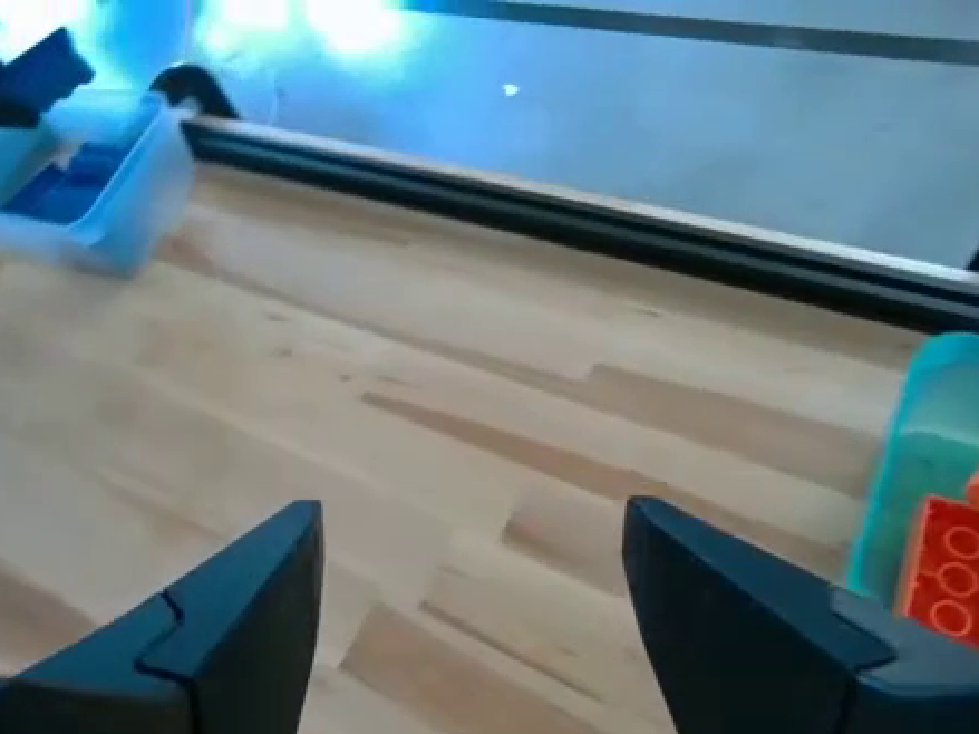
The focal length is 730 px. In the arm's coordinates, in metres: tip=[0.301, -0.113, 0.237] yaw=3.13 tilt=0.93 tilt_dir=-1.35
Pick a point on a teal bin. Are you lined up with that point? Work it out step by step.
Teal bin: at (939, 425)
Where the gripper would land if it went straight down: (608, 726)
Gap right in the picture ≈ 0.168 m
Gap up in the picture ≈ 0.124 m
Picture right, in the arm's axes = (cos(yaw), sin(yaw)) = (cos(3.13), sin(3.13)) = (-1.000, 0.012)
Picture up, in the arm's axes = (-sin(yaw), cos(yaw)) = (-0.012, -1.000)
Move = gap right · picture right + gap up · picture up = 0.168 · (-1.000, 0.012) + 0.124 · (-0.012, -1.000) = (-0.169, -0.122) m
New position = tip + move = (0.301, -0.113) + (-0.169, -0.122) = (0.132, -0.235) m
Length of the move = √((-0.169)² + (-0.122)²) = 0.208 m
Lined up (within 0.02 m)? 0.208 ≥ 0.02, so no
